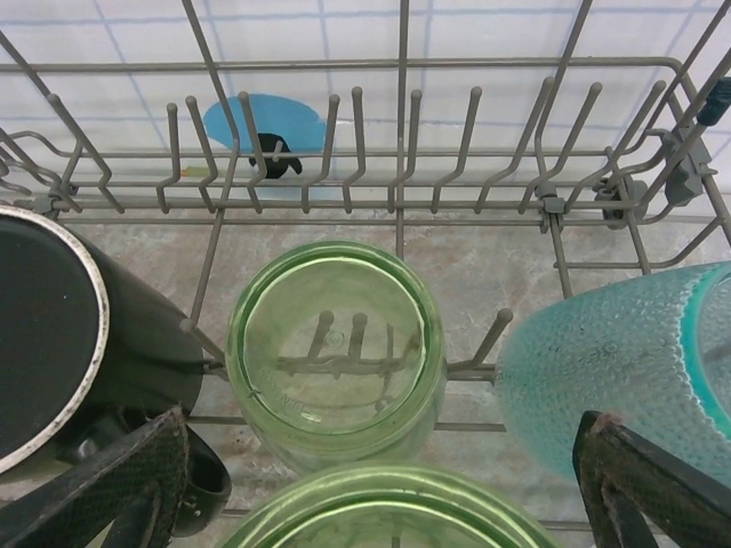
If the teal tumbler at (x=617, y=365) tows the upside-down light-green tumbler at (x=334, y=348) behind it, which way is the pair heading in the image, right or left?
Right.
When the wrist drifts right in the image from above the upside-down light-green tumbler at (x=334, y=348), is it going away from or toward the teal tumbler at (x=617, y=365)?
Toward.
